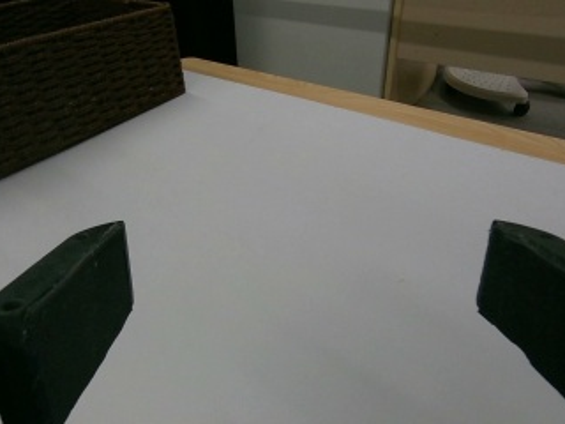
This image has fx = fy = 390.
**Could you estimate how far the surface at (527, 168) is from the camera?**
373 mm

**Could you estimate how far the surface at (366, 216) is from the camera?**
332 mm

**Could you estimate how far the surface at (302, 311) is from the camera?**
260 mm

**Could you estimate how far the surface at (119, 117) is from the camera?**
487 mm

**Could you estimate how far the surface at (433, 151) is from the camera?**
407 mm

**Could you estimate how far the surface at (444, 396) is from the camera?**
213 mm

